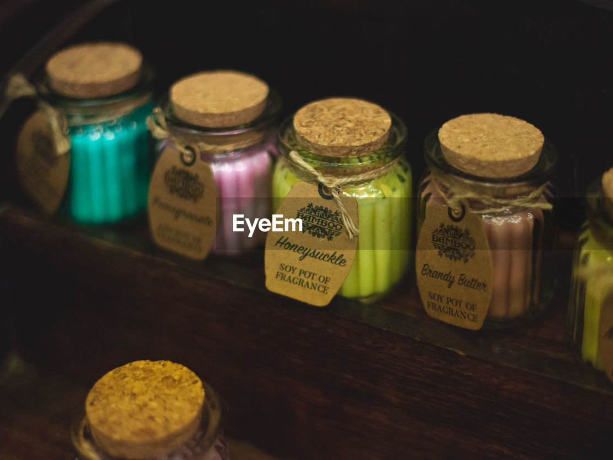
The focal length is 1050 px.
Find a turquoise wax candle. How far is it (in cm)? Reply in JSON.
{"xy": [102, 128], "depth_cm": 51.6}
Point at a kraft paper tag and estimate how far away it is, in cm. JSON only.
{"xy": [454, 266], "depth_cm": 44.2}
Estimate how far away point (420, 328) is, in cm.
44.9
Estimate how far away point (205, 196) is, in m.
0.484
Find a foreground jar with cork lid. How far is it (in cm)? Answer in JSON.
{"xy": [486, 221], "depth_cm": 43.6}
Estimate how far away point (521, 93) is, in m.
0.475
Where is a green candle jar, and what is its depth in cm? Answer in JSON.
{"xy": [370, 194], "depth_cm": 45.2}
